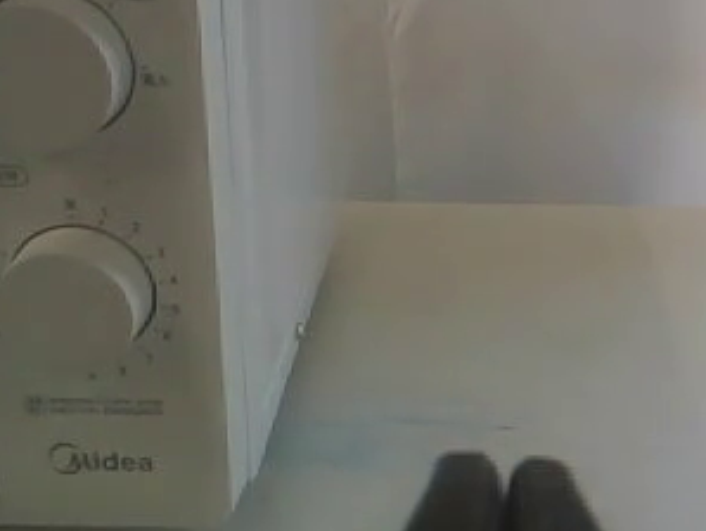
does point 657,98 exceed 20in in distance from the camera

yep

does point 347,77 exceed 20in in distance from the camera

yep

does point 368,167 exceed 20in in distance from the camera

yep

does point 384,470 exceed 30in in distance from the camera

nope

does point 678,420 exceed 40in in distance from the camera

nope

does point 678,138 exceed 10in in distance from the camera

yep

